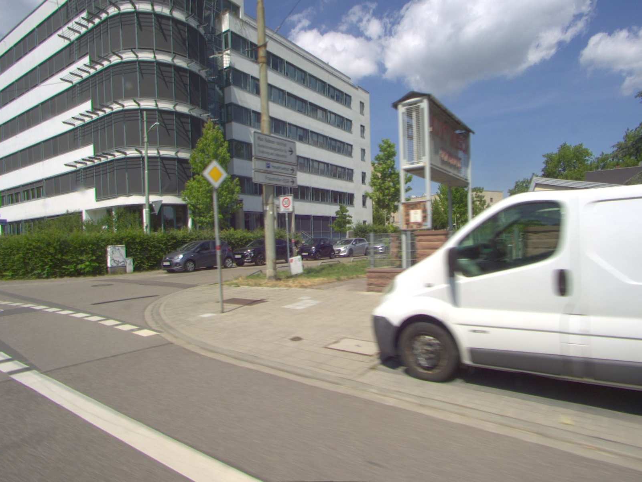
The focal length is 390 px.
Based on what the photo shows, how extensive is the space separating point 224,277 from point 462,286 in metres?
13.0

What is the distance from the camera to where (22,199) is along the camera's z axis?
37714mm

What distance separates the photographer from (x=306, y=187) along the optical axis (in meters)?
44.0

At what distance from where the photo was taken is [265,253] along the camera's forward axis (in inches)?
886

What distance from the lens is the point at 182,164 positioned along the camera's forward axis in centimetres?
2770

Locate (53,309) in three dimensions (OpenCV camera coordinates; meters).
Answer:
(-6.31, 1.56, 9.33)

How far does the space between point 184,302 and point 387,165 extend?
43.2 ft

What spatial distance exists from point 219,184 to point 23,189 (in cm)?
3910

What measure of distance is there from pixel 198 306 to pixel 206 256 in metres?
10.8

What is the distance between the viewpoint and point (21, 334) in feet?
22.2

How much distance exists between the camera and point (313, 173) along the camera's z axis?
4521 cm

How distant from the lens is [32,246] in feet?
58.5

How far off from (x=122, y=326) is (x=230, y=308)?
2169mm

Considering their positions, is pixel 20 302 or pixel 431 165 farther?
pixel 20 302

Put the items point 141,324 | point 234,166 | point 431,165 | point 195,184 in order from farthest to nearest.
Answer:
point 234,166, point 195,184, point 431,165, point 141,324

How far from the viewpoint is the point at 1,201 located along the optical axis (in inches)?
1600

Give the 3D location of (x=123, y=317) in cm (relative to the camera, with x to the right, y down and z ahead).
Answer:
(-406, 151, 811)

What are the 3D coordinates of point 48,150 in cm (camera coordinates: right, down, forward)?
(-2319, -735, 3387)

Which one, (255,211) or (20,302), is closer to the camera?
(20,302)

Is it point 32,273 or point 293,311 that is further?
point 32,273

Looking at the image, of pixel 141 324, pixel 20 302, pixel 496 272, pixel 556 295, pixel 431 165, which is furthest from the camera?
pixel 20 302

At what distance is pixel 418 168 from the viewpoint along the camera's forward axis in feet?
31.4

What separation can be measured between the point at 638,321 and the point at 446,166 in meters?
8.71
